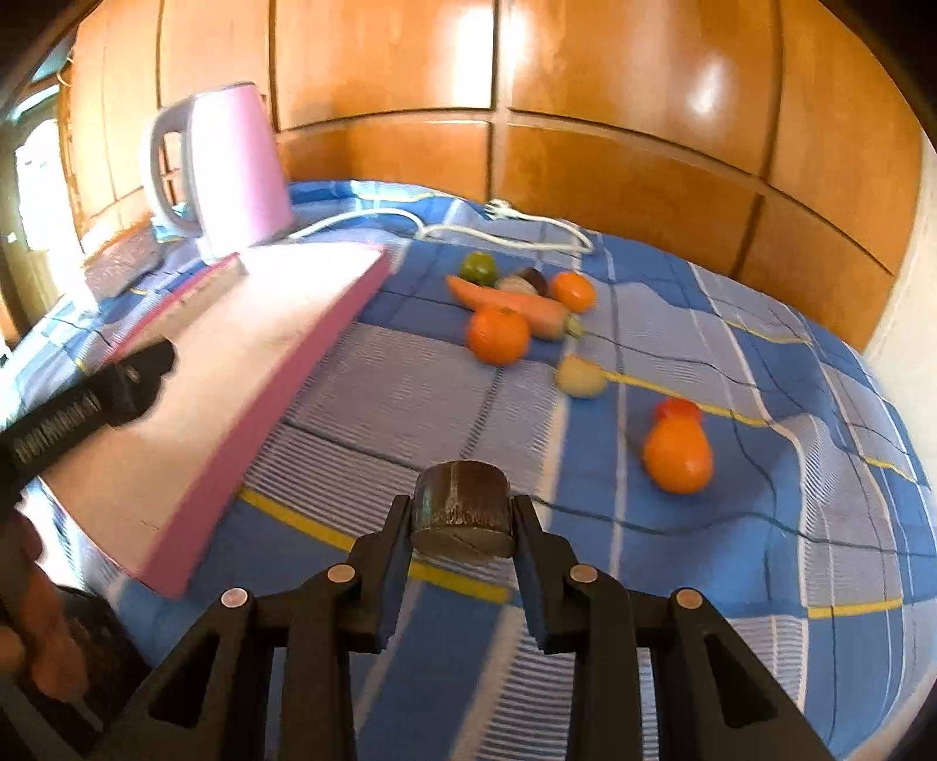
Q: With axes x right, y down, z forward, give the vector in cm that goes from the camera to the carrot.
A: (6.1, -6.3, 24.0)
